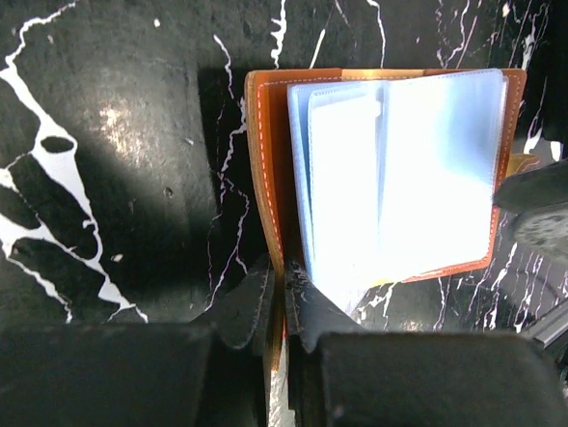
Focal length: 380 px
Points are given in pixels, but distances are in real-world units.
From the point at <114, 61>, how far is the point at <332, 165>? 7.2 cm.
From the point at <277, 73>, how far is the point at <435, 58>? 10.4 cm.
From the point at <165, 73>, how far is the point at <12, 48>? 3.7 cm.
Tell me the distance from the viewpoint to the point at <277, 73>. 11.3 cm.
